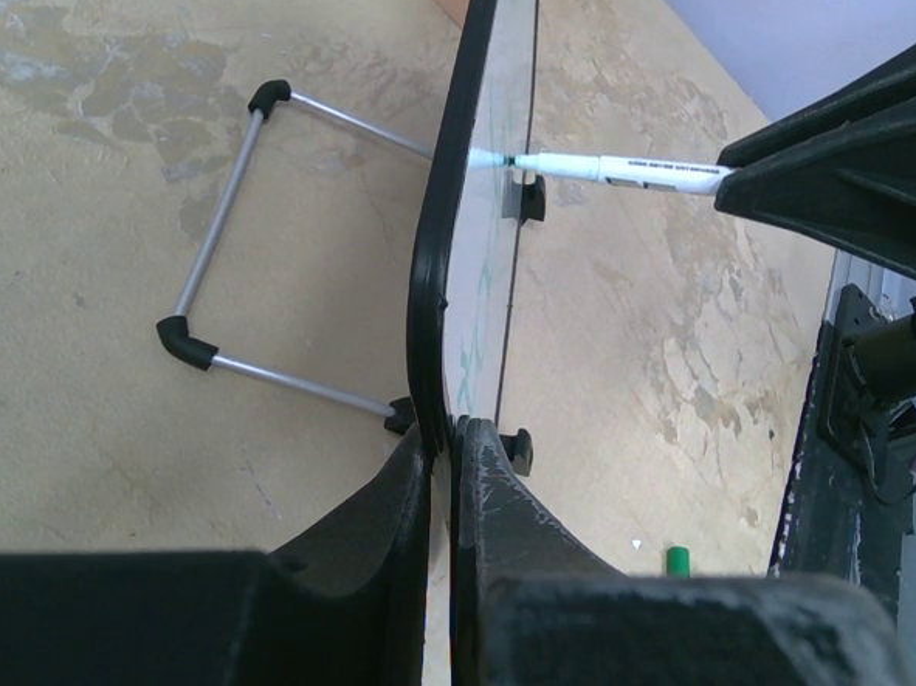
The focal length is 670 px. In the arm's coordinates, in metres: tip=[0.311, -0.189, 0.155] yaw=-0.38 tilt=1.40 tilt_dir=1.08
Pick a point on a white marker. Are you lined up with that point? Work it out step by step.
White marker: pixel (620, 171)
Going straight down, the gripper lands at: (274, 553)
Offset right in the picture ≈ 0.059 m
Offset up in the picture ≈ 0.106 m
Picture right, in the arm's axes = (cos(yaw), sin(yaw)) = (cos(-0.38), sin(-0.38)) = (0.929, -0.371)
Picture up, in the arm's axes = (-sin(yaw), cos(yaw)) = (0.371, 0.929)
Move = offset right × picture right + offset up × picture up = 0.059 × (0.929, -0.371) + 0.106 × (0.371, 0.929) = (0.094, 0.077) m
New position = tip + move = (0.311, -0.189) + (0.094, 0.077) = (0.405, -0.112) m
Length of the move = √(0.094² + 0.077²) = 0.122 m
Lined up (within 0.02 m)? 0.122 ≥ 0.02, so no
